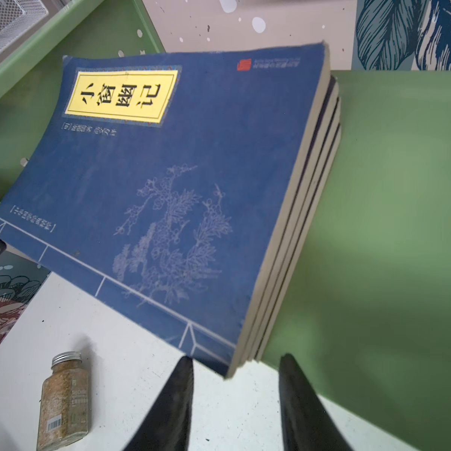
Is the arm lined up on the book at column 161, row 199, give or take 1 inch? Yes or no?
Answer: No.
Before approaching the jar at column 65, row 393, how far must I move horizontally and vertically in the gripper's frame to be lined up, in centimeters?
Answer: left: 25.0 and down: 29.5
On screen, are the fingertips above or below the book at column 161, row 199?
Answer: Below.
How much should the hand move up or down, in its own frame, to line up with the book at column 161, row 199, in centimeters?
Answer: up: 4.2
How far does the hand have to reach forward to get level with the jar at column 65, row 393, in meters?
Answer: 0.169
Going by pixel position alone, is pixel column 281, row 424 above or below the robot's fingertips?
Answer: Below.
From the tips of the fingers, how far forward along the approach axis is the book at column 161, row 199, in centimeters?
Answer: 5.1
